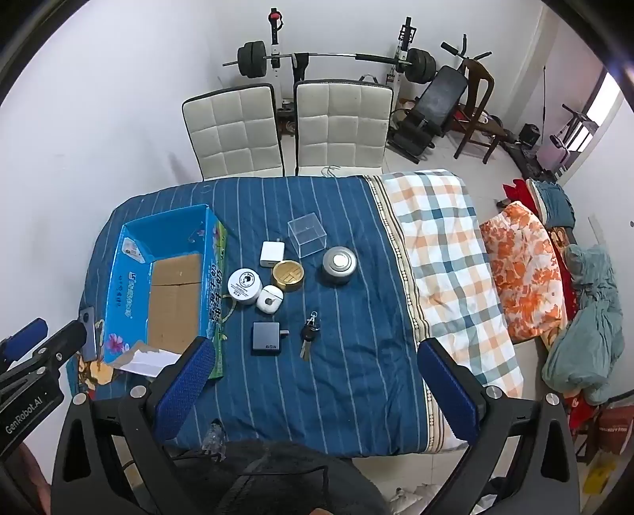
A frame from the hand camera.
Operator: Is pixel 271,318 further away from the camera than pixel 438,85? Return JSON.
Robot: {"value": false}
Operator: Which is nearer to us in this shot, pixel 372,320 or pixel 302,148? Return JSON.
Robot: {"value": "pixel 372,320"}
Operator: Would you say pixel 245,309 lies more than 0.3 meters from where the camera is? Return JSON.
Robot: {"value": true}
